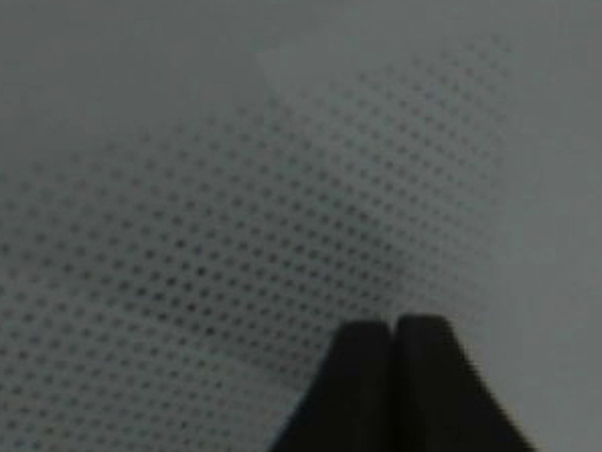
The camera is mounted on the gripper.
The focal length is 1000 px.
* **3D dist the spot at x=343, y=396 to the spot at x=305, y=378:** 1.3 in
* **3D dist the spot at x=92, y=86 to the spot at x=146, y=67:** 0.2 in
* **3D dist the spot at x=134, y=394 to the spot at x=284, y=268:** 0.9 in
